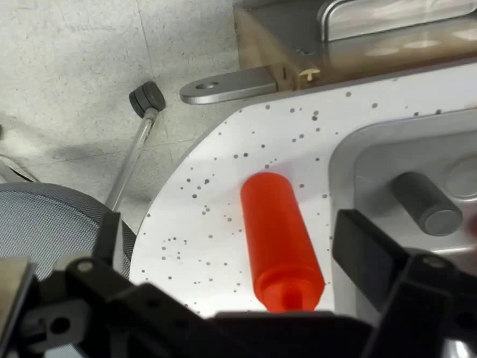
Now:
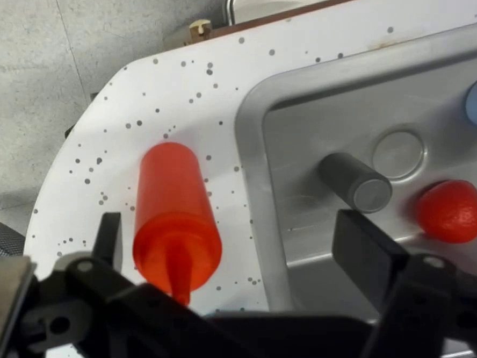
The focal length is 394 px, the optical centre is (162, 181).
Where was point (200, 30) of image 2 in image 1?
[309, 78]
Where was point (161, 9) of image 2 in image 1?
out of view
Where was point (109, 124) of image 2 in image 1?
[219, 154]
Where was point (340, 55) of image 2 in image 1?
[438, 111]
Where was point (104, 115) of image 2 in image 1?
[216, 147]
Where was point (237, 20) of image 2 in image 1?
[331, 37]
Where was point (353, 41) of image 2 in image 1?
[453, 100]
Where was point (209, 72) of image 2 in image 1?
[314, 118]
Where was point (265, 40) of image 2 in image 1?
[370, 95]
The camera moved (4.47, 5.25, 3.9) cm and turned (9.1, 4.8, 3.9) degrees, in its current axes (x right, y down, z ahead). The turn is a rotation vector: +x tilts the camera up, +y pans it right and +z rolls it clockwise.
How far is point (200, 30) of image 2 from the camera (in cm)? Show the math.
Same point in image 1: (309, 78)
Lens distortion: small
Without the rotation = (309, 78) rotated by (-9.1, -4.8, -3.9) degrees = (264, 136)
Disparity in y = 136 - 30 = 106 px
Pixels from centre = 136 - 181 = -45 px
Depth = (focal length * move down - pixels from centre * move ahead) / disparity = (394 * 5.25 - (-45) * 3.9) / 106 = (2068.5 - (-175.5)) / 106 = 2244 / 106 = 21.2 cm
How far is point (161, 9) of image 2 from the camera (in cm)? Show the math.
Same point in image 1: out of view, so can't triangulate
Depth by eye ≈ 70.2 cm
